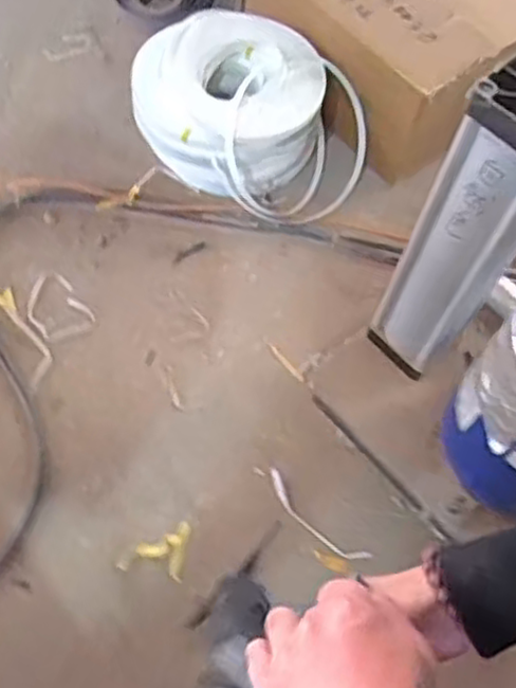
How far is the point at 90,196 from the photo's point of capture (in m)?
1.715

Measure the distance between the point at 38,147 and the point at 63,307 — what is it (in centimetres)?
46.7

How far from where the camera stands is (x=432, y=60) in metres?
1.637

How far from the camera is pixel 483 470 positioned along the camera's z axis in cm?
129.3

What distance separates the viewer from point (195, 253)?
1.705 meters

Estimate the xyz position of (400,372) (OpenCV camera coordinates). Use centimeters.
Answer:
(27.2, 5.0, 144.3)

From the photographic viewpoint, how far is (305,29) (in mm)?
1707

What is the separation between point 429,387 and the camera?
1.436 metres

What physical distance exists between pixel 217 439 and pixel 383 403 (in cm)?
33.7

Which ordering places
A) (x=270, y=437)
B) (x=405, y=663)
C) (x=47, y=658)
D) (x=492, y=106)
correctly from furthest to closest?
(x=270, y=437) > (x=47, y=658) > (x=492, y=106) > (x=405, y=663)

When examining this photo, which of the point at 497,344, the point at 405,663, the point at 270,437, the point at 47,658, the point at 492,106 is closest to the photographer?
the point at 405,663

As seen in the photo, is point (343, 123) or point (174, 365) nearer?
point (174, 365)

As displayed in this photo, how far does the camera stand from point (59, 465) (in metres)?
1.458

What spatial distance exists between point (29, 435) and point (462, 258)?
89.8cm

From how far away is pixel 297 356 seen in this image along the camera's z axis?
1.681 meters

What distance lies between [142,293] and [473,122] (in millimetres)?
912

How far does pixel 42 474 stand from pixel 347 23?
1.173 meters

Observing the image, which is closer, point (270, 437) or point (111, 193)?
point (270, 437)

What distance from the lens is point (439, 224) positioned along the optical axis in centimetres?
109.6

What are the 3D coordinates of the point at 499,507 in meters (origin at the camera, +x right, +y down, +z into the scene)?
(0.410, 0.274, 1.303)

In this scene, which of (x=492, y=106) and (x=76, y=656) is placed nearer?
(x=492, y=106)

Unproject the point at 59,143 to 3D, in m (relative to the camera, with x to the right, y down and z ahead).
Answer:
(-0.491, -0.498, 1.789)

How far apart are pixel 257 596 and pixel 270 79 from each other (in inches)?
54.18
